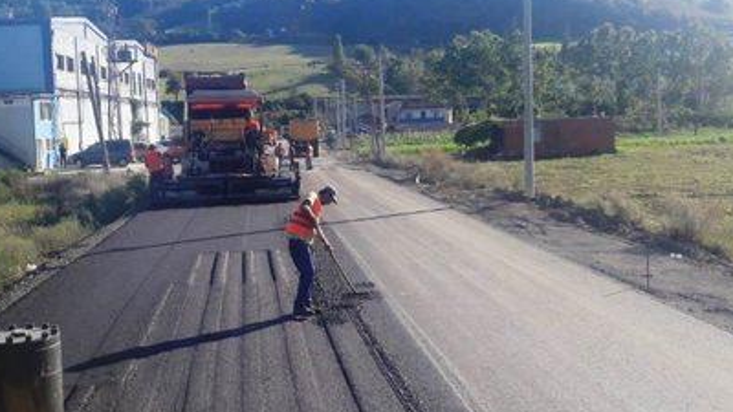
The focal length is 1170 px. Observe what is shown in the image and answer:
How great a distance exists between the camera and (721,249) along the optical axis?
21.0 metres

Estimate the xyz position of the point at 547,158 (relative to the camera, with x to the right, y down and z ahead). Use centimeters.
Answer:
(1003, -264, 6465)

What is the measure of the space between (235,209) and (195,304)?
17.0m

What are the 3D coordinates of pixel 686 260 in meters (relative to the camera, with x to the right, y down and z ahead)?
(5.56, 0.96, 20.18)

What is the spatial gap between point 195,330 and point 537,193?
23948mm

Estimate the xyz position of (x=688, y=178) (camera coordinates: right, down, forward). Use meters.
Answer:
(12.34, -1.05, 44.44)

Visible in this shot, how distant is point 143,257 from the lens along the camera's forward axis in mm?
21621

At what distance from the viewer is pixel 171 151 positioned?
119 feet

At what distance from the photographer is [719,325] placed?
1360cm

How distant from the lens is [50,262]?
73.5 feet

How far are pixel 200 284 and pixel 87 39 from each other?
59.2m

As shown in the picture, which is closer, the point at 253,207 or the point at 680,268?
the point at 680,268

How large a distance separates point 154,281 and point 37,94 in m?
46.8

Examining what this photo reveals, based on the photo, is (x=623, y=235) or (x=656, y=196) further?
(x=656, y=196)

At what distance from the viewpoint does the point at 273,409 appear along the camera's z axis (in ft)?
31.9

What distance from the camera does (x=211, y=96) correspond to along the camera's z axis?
3637 centimetres

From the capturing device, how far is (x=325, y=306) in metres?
15.0

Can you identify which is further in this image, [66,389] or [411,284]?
[411,284]

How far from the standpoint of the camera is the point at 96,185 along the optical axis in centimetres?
4061

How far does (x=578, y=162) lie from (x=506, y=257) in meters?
40.0

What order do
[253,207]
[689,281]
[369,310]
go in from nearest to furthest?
[369,310] < [689,281] < [253,207]

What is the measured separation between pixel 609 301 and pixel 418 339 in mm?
3813

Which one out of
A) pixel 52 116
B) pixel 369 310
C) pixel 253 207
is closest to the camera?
pixel 369 310
